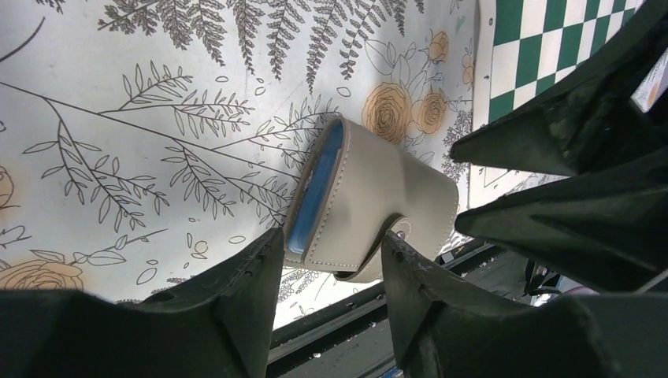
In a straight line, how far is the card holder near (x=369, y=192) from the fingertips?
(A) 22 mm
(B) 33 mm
B
